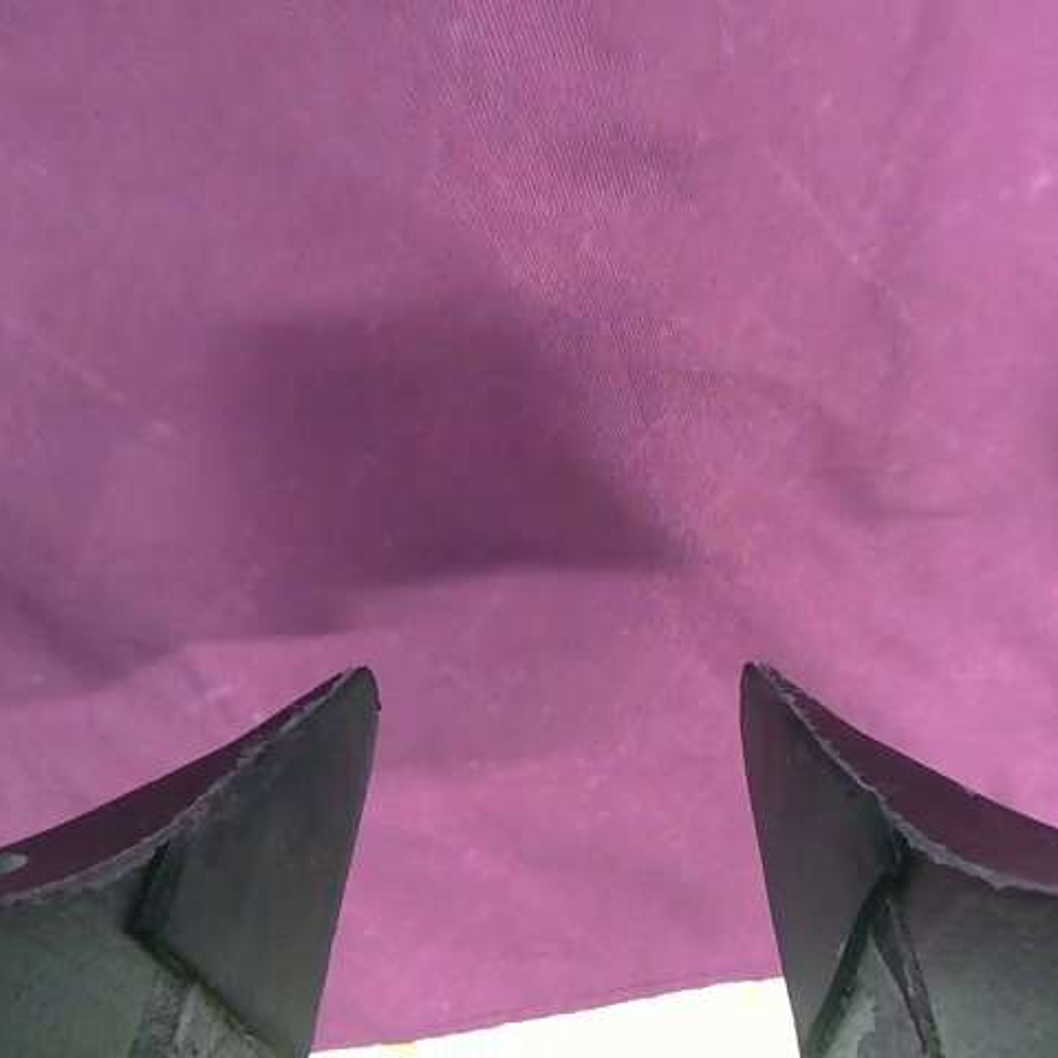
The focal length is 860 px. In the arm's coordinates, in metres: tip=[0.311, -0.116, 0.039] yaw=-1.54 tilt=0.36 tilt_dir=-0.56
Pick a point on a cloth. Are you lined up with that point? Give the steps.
Cloth: at (565, 362)
Going straight down, the gripper lands at: (538, 599)
Offset right in the picture ≈ 0.005 m
Offset up in the picture ≈ 0.048 m
Picture right, in the arm's axes = (cos(yaw), sin(yaw)) = (cos(-1.54), sin(-1.54)) = (0.031, -1.000)
Picture up, in the arm's axes = (-sin(yaw), cos(yaw)) = (1.000, 0.031)
Move = offset right × picture right + offset up × picture up = 0.005 × (0.031, -1.000) + 0.048 × (1.000, 0.031) = (0.048, -0.004) m
New position = tip + move = (0.311, -0.116) + (0.048, -0.004) = (0.359, -0.120) m
Length of the move = √(0.048² + (-0.004)²) = 0.048 m
Lined up (within 0.02 m)? 0.048 ≥ 0.02, so no
